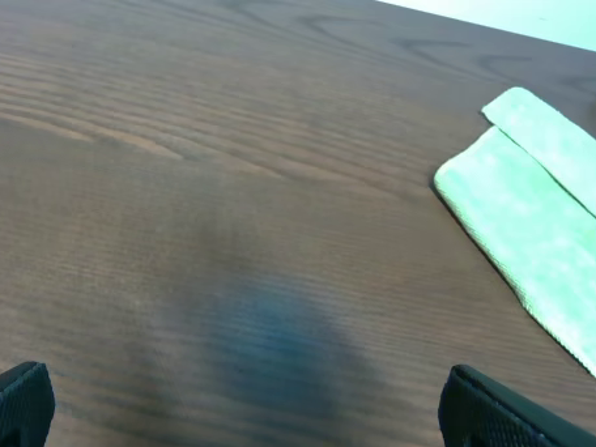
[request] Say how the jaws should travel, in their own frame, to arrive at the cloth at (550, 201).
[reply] right 24.8 cm, down 5.2 cm and forward 24.5 cm
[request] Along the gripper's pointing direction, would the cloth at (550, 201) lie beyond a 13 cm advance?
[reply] yes
